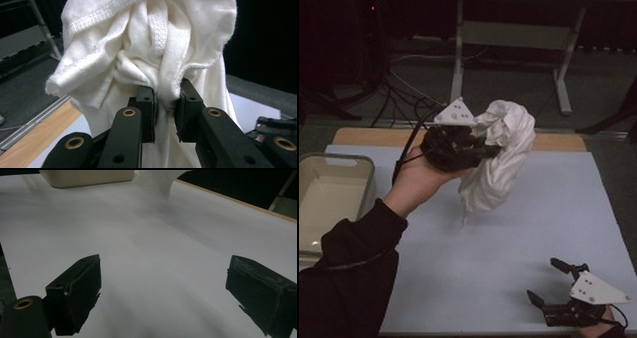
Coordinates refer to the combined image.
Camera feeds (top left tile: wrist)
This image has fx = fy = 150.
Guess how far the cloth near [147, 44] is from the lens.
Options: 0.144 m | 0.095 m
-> 0.095 m
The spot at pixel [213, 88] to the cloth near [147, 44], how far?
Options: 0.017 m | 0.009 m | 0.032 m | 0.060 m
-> 0.060 m
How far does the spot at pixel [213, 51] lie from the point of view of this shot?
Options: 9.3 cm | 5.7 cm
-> 9.3 cm
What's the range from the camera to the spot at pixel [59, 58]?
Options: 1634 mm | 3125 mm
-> 1634 mm
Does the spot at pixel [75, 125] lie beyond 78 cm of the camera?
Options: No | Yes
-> No
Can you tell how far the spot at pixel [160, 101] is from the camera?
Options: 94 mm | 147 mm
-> 94 mm
